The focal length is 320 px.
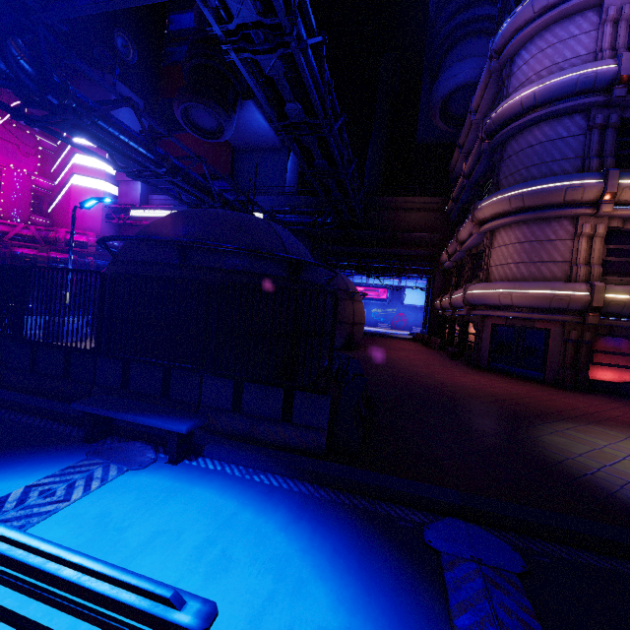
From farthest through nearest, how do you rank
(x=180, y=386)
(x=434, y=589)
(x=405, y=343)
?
1. (x=405, y=343)
2. (x=180, y=386)
3. (x=434, y=589)

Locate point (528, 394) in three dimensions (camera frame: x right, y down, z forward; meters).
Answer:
(8.09, 3.01, 11.96)

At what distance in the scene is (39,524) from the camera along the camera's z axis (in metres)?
3.39

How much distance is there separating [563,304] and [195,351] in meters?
14.9

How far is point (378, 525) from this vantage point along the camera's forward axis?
154 inches

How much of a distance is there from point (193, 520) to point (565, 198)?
17.6m

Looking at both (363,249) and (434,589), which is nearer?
(434,589)

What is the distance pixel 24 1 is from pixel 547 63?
20.0 metres

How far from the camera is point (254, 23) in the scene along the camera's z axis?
32.6 feet

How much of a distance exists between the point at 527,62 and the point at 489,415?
1824cm

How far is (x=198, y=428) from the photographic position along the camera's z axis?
5.96 metres

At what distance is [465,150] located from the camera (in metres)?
26.7

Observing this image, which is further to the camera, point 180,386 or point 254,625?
point 180,386

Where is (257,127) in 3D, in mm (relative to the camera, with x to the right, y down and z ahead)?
(-7084, -23068, 38750)

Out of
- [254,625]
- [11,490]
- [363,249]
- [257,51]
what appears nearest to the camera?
[254,625]

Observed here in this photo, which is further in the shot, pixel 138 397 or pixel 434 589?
pixel 138 397

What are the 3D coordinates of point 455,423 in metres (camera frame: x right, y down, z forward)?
(3.43, 2.66, 7.70)

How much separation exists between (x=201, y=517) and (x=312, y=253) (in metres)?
33.6

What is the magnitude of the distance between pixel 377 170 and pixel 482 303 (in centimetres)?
2408

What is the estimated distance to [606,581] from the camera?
3.37m

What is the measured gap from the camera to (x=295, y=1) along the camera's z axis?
9.62 m

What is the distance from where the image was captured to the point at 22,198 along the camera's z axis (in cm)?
3509

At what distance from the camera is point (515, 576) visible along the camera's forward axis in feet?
10.8
